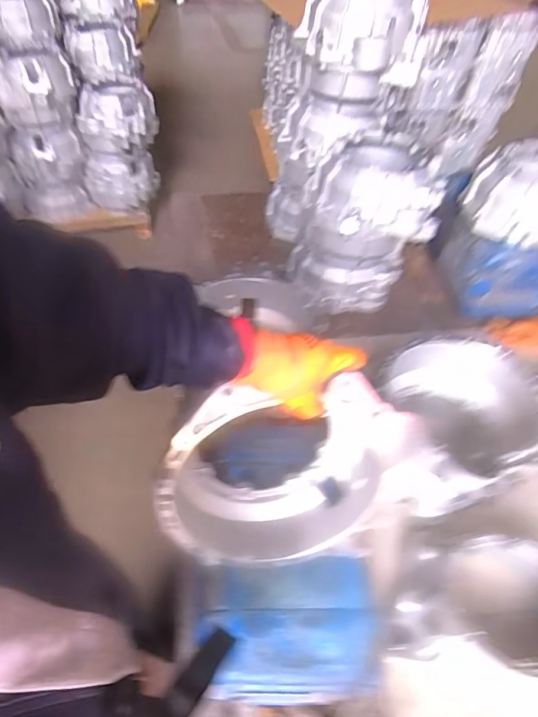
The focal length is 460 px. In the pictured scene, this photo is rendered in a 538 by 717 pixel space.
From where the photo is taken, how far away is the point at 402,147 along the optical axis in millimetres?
1465

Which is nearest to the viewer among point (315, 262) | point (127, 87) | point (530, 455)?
point (530, 455)

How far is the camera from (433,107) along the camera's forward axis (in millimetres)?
2588

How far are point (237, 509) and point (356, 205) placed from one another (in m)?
0.908

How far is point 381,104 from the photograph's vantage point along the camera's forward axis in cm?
154.2

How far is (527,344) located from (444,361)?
1.605ft

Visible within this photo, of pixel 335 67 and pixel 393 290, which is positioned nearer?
pixel 335 67

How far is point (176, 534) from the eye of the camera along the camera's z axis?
591mm

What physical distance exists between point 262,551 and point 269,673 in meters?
0.171

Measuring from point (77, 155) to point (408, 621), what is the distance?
2.546m

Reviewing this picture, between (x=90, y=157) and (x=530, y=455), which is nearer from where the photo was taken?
(x=530, y=455)

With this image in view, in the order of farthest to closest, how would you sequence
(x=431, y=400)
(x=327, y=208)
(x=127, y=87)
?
(x=127, y=87), (x=327, y=208), (x=431, y=400)

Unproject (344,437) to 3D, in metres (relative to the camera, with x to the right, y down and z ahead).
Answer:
(0.112, 0.129, 0.707)

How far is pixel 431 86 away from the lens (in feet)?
8.247

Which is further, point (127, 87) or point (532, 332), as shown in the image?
point (127, 87)

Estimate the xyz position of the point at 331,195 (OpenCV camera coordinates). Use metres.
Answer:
(0.150, -0.404, 1.363)

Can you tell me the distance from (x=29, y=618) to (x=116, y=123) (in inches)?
100.50

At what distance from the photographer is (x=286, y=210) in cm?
180.3

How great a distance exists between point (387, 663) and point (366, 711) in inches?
3.69

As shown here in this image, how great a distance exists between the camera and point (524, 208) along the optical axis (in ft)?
4.603

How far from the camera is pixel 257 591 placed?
0.639 metres

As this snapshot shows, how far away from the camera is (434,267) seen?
1.654 metres

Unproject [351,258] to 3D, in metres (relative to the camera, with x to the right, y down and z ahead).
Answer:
(0.222, -0.256, 1.431)
